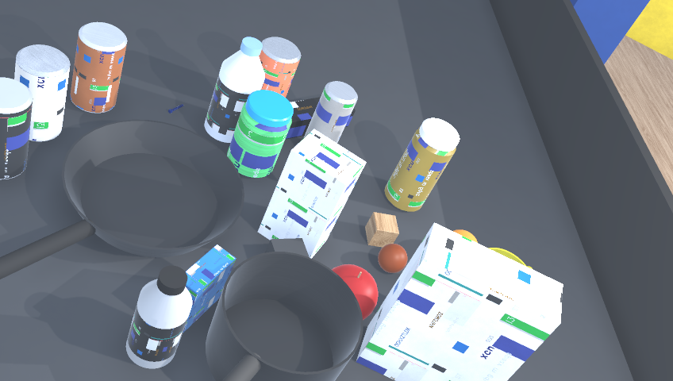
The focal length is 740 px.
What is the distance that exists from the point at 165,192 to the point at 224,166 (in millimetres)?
92

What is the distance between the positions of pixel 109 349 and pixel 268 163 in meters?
0.377

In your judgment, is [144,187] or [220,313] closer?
[220,313]

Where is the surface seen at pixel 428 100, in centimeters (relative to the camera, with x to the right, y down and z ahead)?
(18.0, -17.5, 145.0)

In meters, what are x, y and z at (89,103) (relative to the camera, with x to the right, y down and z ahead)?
(-0.362, -0.127, 1.089)

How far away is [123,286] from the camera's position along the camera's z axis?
0.914 m

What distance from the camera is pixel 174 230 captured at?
99.8cm

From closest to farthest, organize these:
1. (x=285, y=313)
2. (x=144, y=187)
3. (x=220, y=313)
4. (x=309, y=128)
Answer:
(x=220, y=313)
(x=285, y=313)
(x=144, y=187)
(x=309, y=128)

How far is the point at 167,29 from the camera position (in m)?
1.318

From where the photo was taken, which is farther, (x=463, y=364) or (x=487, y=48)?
(x=487, y=48)

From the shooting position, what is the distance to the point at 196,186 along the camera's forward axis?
3.509ft

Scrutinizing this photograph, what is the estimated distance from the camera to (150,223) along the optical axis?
3.257 feet

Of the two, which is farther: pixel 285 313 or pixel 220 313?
pixel 285 313

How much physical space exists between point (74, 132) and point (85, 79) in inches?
3.01

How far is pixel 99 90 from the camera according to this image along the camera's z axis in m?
1.075

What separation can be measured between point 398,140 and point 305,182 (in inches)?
15.55

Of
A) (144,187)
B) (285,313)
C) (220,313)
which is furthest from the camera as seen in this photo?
(144,187)

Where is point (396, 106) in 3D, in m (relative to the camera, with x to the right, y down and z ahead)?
(0.112, -0.157, 1.396)

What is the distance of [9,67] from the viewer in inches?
43.89

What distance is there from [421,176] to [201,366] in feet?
1.478

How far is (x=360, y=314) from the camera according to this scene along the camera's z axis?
2.907ft

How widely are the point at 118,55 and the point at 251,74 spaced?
188 millimetres

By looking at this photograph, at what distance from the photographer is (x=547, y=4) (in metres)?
1.587
